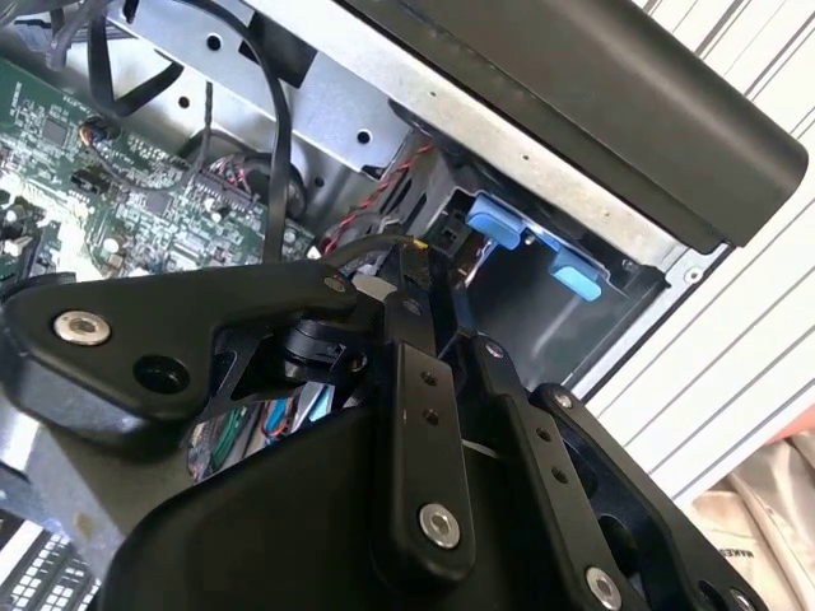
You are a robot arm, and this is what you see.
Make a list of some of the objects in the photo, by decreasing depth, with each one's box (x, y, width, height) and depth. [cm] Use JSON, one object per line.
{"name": "beige fabric bag", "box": [689, 432, 126, 179], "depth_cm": 58.5}
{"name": "green circuit board", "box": [0, 59, 313, 218], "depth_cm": 28.2}
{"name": "blue plastic latch", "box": [549, 248, 52, 54], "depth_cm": 14.9}
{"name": "blue plastic latch", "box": [467, 193, 58, 56], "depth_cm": 14.4}

